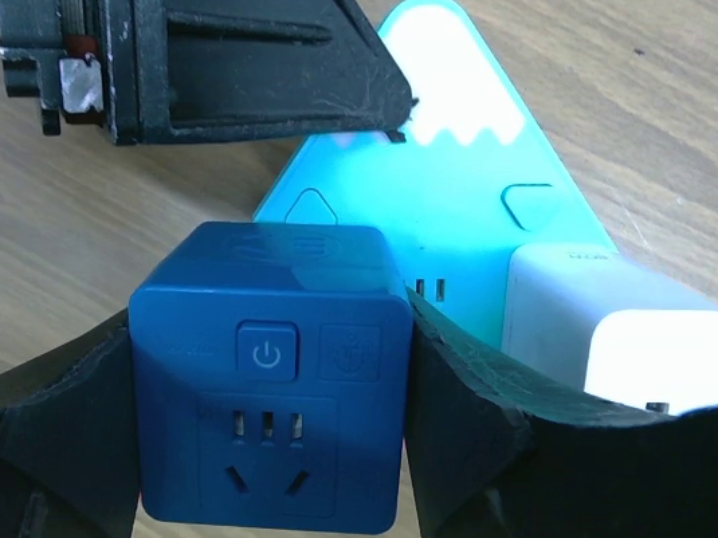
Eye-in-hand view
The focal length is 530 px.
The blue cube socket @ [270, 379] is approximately 56 millimetres in width.
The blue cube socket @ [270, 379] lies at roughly 108 millimetres from the camera.
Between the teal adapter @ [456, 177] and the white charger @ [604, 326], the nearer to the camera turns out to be the white charger.
